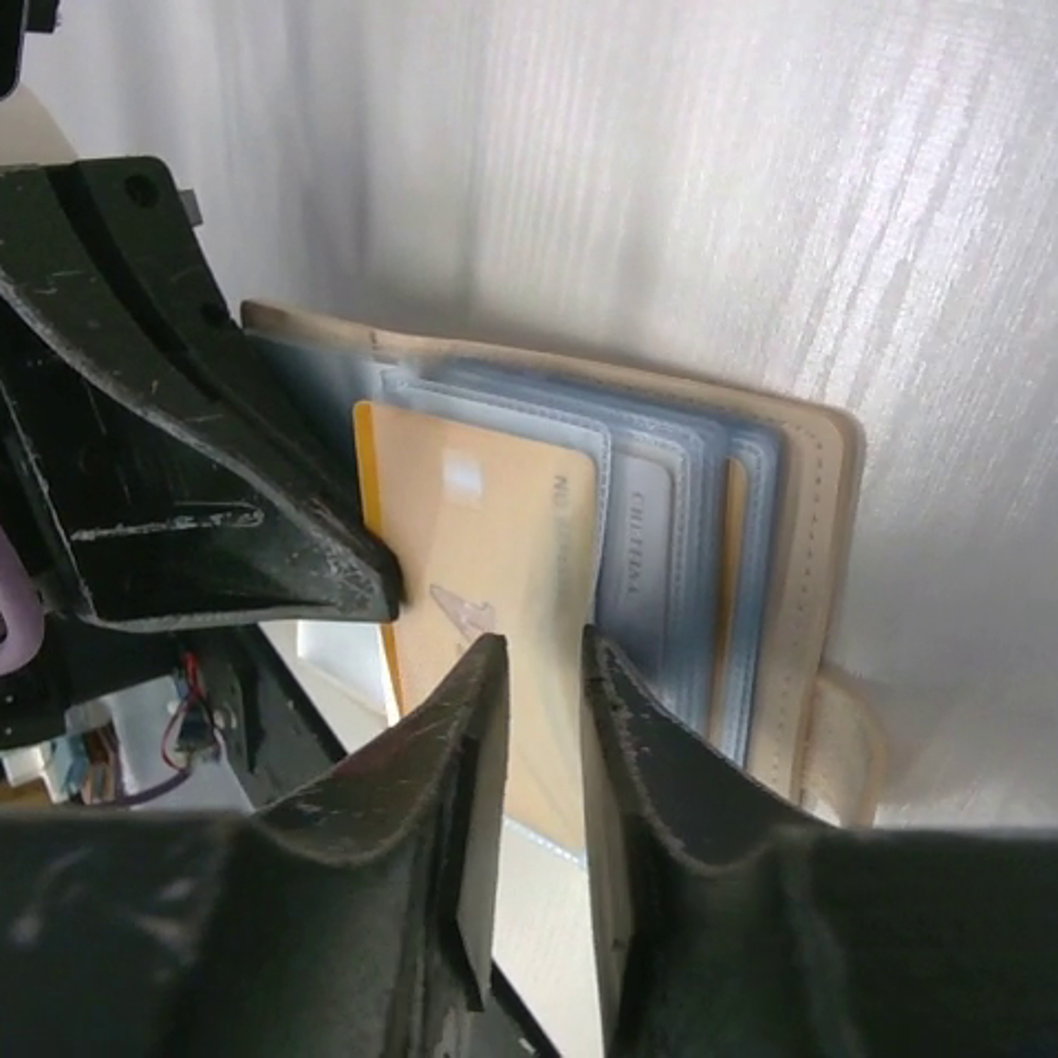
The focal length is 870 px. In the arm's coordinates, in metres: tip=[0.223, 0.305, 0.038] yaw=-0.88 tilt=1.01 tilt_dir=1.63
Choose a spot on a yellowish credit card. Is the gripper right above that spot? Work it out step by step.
Yellowish credit card: pixel (468, 541)
Spot straight below the gripper: (563, 646)
Offset right in the picture ≈ -0.022 m
Offset up in the picture ≈ 0.014 m
Picture right, in the arm's axes = (cos(yaw), sin(yaw)) = (cos(-0.88), sin(-0.88)) = (0.637, -0.771)
Picture up, in the arm's axes = (-sin(yaw), cos(yaw)) = (0.771, 0.637)
Move = offset right × picture right + offset up × picture up = -0.022 × (0.637, -0.771) + 0.014 × (0.771, 0.637) = (-0.003, 0.026) m
Target = tip + move = (0.223, 0.305) + (-0.003, 0.026) = (0.220, 0.331) m
Distance to move = √((-0.003)² + 0.026²) = 0.026 m
Lined up (within 0.02 m)? 0.026 ≥ 0.02, so no
